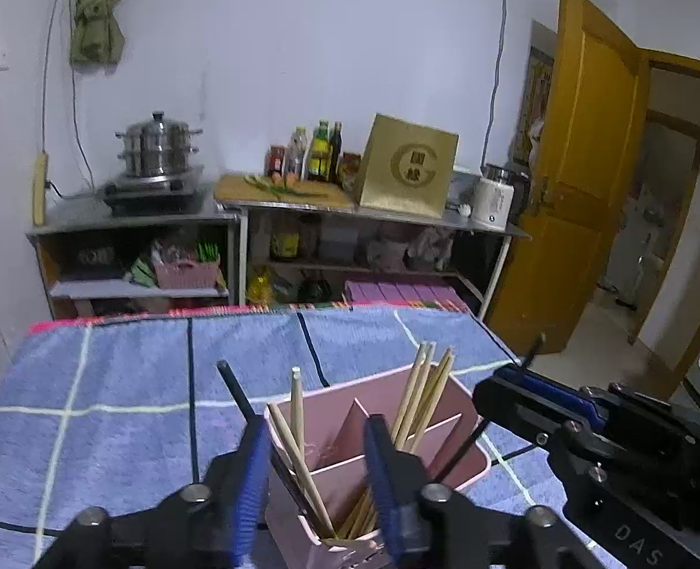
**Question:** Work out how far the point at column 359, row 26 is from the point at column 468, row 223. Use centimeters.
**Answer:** ~94.4 centimeters

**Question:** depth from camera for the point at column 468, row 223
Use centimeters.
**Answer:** ~125.6 centimeters

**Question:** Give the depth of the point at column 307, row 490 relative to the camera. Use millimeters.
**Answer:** ~170 millimeters

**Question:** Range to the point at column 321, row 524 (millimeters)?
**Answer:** ~178 millimeters

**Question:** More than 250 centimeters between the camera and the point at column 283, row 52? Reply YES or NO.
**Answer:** NO

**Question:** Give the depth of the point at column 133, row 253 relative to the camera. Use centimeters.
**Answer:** ~110.7 centimeters

